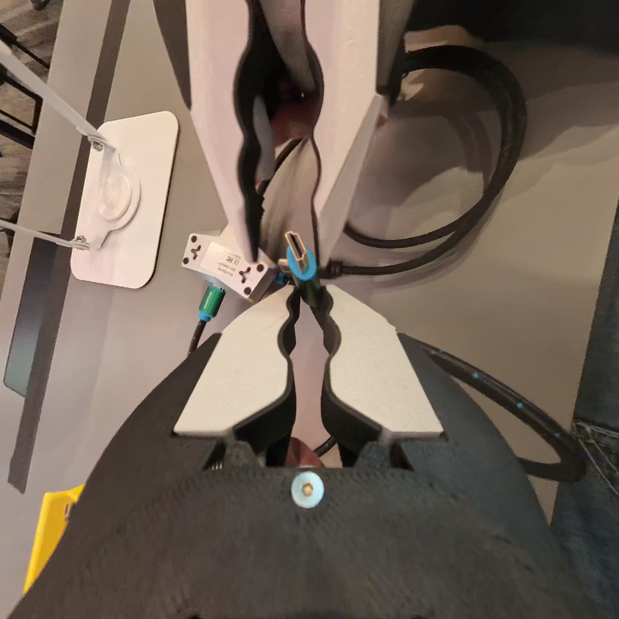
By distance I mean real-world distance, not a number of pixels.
The segment joining point (145, 380) and point (502, 131) has a length of 0.413 meters.
Point (202, 491) appears at a camera distance of 0.049 meters.
The distance between the lens and point (502, 131) is 0.183 meters.
The depth of point (145, 380) minus the depth of point (178, 599) comes out to 0.272 meters.
The camera's distance to point (157, 335) comes out to 0.308 meters.
The z-distance from the camera to point (529, 16) is 0.193 meters.
Point (215, 201) has a depth from the camera of 0.292 meters.
